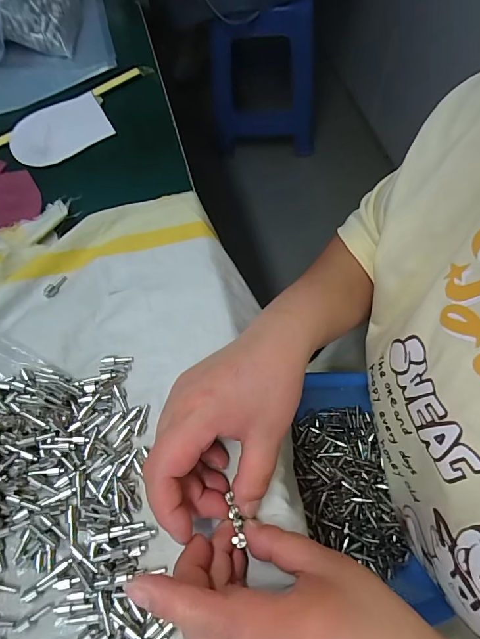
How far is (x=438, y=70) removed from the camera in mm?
1521

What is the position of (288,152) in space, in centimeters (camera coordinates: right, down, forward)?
(19.2, -65.7, 159.3)

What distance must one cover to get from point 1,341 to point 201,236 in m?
0.18

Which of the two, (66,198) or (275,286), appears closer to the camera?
(66,198)

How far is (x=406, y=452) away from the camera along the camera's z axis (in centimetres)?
25.6

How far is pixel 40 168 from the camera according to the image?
38.9 centimetres

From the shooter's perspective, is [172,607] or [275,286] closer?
[172,607]

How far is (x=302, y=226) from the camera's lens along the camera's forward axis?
1964 mm

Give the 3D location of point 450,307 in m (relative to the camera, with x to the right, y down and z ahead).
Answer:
(0.122, -0.006, 0.226)

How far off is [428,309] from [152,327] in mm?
194

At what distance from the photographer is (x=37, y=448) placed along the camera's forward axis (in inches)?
10.08

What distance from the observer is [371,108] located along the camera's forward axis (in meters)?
1.58

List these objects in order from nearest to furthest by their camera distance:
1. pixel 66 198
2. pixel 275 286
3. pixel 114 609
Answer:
pixel 114 609, pixel 66 198, pixel 275 286

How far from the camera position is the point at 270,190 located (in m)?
1.75

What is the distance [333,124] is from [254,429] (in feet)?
5.26

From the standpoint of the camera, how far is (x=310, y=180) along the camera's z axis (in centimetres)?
175.4

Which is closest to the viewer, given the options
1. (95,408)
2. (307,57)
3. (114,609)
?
(114,609)

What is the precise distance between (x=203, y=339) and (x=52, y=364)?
114 millimetres

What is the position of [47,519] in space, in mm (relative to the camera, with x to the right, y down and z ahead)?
(-122, 127, 240)

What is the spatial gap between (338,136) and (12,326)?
159.9 cm

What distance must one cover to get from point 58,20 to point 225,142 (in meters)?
1.10

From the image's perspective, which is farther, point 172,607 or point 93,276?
point 93,276

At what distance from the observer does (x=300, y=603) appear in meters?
0.16
